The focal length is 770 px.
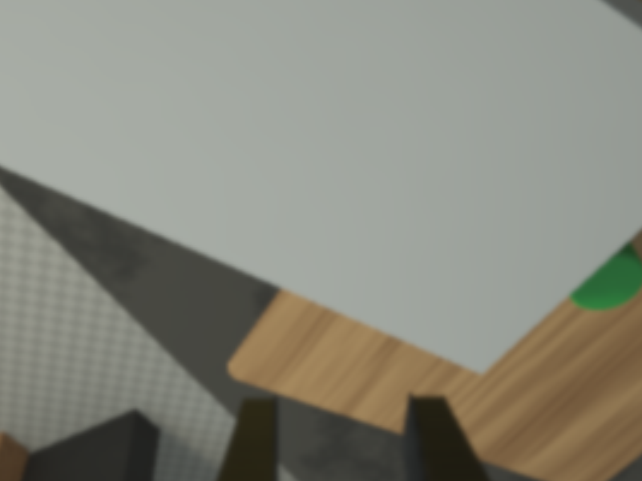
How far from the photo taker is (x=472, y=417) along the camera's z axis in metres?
0.40

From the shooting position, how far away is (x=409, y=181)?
0.23 meters

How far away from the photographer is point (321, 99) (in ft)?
0.68

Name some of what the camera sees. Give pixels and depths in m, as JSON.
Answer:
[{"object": "box", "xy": [306, 34], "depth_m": 0.196}, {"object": "cylinder", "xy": [611, 282], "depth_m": 0.307}]

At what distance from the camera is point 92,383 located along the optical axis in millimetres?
1632

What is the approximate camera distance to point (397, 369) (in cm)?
37.2
